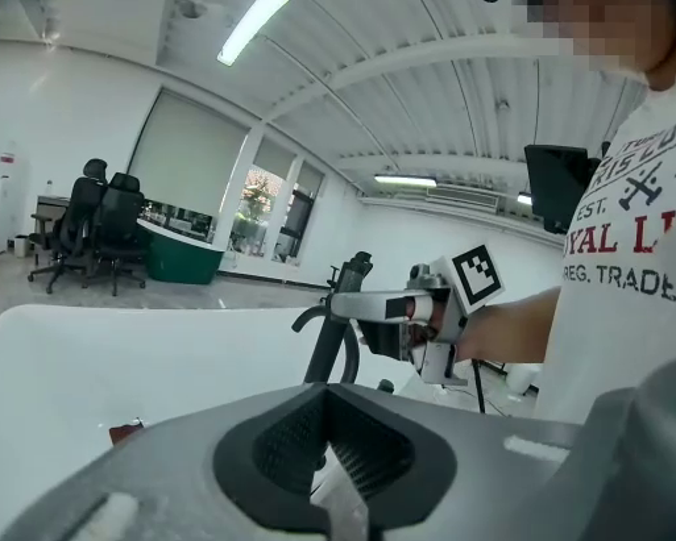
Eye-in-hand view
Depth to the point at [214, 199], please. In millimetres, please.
About 2873 mm
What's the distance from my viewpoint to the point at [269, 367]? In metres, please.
About 0.792 m
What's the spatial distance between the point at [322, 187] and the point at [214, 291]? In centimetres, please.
About 311.7 cm
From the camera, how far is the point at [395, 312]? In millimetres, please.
About 199 mm
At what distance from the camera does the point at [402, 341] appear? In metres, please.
About 0.246 m
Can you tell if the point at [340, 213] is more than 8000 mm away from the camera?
No
